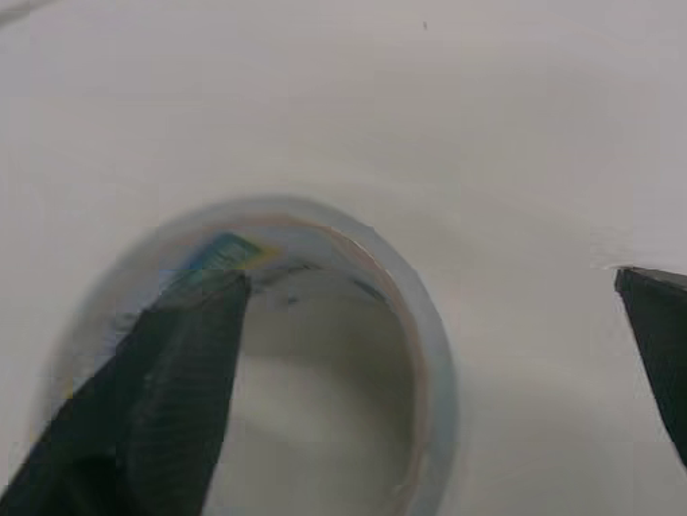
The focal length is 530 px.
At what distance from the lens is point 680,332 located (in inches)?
3.10

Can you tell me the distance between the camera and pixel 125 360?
69 mm

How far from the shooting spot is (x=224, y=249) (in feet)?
0.41

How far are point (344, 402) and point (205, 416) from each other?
58mm

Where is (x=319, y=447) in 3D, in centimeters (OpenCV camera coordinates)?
(-0.5, 4.5, 12.7)

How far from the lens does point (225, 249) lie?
12.5 cm

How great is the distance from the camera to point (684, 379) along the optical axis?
78 millimetres

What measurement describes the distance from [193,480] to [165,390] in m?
0.02

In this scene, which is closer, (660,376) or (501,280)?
(660,376)

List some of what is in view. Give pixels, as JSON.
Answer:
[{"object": "tape roll", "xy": [295, 395]}]

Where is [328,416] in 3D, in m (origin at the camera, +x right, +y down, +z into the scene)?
(-0.004, 0.039, 0.131)

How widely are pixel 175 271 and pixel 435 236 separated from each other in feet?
0.23

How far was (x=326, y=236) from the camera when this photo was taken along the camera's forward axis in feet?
0.42

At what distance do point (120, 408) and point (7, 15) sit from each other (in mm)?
291

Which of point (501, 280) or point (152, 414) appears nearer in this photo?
point (152, 414)

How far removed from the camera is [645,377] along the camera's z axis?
0.314 feet

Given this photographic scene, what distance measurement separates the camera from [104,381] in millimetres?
66
